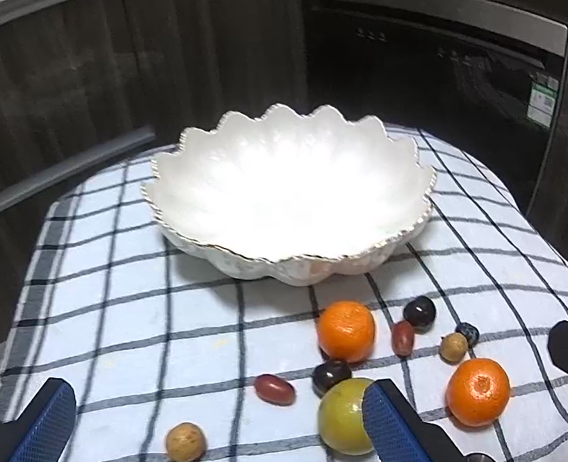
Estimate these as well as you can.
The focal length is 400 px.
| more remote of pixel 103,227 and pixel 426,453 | pixel 103,227 |
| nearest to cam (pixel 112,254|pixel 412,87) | pixel 112,254 |
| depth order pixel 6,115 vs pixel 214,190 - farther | pixel 6,115 |
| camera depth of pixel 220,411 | 24.6 centimetres |
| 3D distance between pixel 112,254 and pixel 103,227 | 5.5 centimetres |
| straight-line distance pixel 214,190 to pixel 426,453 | 39.4 centimetres |
